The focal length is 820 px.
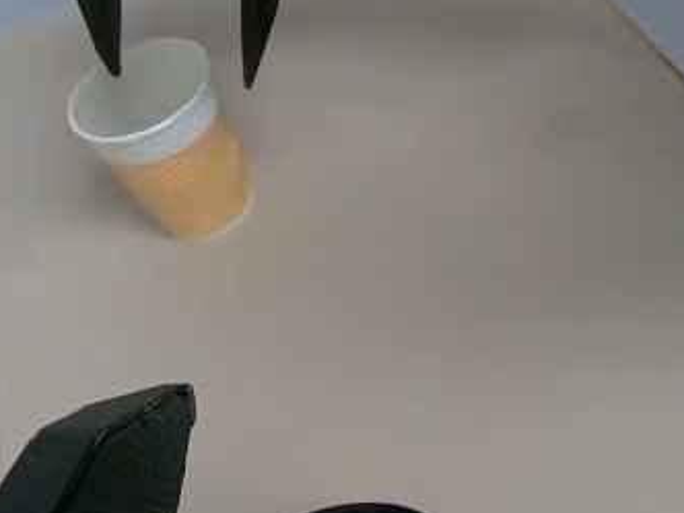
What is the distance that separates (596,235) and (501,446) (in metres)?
0.12

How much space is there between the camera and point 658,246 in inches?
14.37

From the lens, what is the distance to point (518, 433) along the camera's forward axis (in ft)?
1.06

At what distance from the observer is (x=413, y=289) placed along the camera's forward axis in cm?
38.4

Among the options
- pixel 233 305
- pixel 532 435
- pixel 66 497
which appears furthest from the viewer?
pixel 233 305

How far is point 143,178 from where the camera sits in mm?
406

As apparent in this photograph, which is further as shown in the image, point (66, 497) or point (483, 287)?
point (483, 287)

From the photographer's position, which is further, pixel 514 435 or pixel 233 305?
pixel 233 305

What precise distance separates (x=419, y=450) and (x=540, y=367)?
6.3 cm

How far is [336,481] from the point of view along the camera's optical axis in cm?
33.0

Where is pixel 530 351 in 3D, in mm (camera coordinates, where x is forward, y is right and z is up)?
(347, 82, -41)

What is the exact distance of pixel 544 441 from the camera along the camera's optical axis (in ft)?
1.04

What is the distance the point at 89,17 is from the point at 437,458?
0.24m

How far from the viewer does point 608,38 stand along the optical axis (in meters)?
0.46

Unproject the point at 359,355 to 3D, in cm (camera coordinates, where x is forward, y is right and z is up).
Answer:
(36.8, 0.8, -4.5)

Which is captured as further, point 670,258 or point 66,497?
point 670,258

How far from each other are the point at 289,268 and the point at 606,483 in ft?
0.62

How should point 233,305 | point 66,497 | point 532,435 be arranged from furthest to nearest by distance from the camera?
point 233,305
point 532,435
point 66,497

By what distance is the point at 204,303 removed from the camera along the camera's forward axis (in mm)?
415

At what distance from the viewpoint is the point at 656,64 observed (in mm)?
437

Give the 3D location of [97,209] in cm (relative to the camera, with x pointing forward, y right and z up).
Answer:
(48.0, -14.0, 2.6)

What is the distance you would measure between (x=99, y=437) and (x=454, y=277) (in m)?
0.32

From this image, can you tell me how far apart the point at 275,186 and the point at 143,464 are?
372 mm
